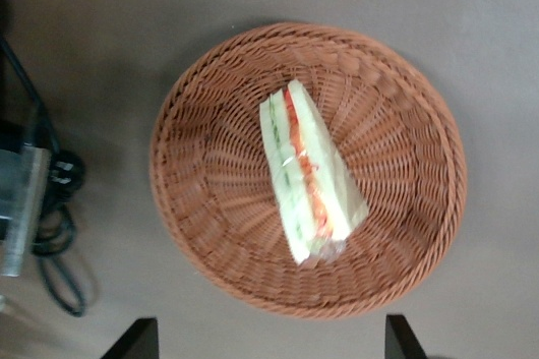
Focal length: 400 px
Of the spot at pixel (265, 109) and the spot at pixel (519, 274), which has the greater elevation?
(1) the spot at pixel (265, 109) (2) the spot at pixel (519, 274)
1
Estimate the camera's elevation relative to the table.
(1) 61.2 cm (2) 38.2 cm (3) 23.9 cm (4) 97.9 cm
2
